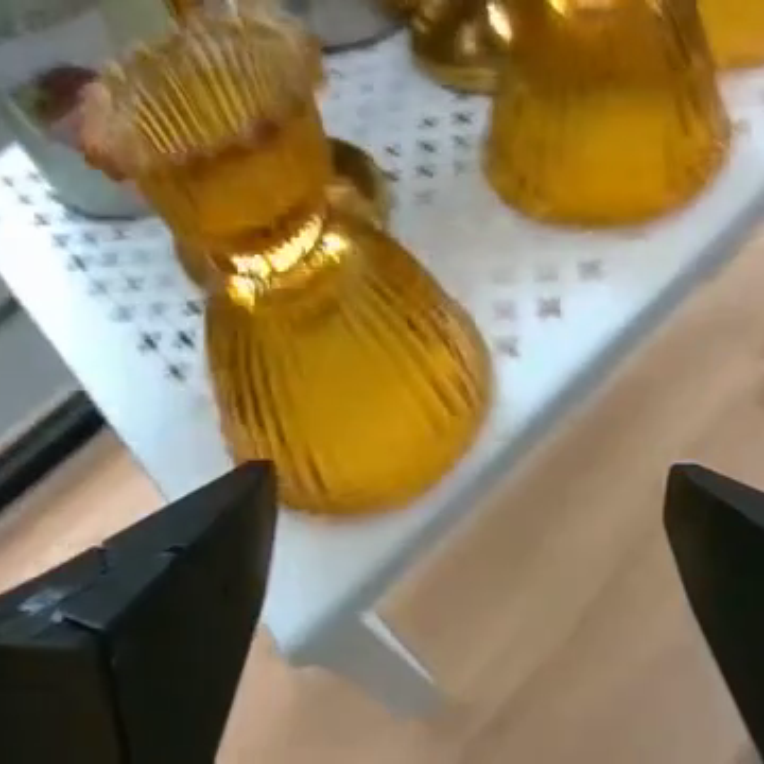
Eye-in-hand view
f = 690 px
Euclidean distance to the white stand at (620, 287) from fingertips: 9 cm
